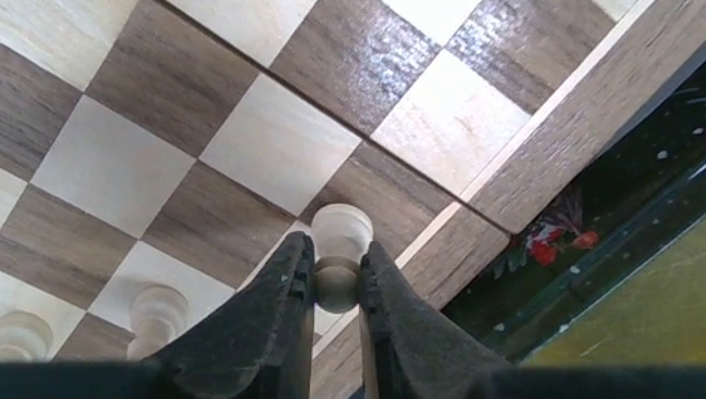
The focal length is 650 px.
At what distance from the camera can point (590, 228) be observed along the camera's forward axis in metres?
0.170

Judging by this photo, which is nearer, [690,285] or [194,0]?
[194,0]

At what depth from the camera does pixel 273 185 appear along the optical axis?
0.544ft

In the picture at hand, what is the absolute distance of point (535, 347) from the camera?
165mm

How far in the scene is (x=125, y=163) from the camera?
159 millimetres

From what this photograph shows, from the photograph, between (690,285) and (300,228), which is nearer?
(300,228)

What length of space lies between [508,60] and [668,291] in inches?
4.85

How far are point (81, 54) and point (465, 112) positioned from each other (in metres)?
0.092

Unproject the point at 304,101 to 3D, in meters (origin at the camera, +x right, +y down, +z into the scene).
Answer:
(-0.012, -0.024, 0.155)

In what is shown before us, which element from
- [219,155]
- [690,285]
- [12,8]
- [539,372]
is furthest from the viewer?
[690,285]

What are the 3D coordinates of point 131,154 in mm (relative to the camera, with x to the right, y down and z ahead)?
(-55, -11, 158)

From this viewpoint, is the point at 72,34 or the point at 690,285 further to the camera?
the point at 690,285

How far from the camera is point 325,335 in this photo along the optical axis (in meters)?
0.194

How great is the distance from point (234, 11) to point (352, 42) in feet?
0.091

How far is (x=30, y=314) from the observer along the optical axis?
0.588 feet

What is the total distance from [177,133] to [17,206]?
0.154 feet

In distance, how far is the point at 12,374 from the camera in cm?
3.3

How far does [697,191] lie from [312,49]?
0.316ft

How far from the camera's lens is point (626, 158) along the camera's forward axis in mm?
174

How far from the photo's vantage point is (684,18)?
15.4cm

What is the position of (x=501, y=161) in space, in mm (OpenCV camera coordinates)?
(39, -10, 169)

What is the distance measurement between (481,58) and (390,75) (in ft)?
0.073

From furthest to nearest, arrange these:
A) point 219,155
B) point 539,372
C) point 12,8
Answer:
point 219,155 → point 12,8 → point 539,372
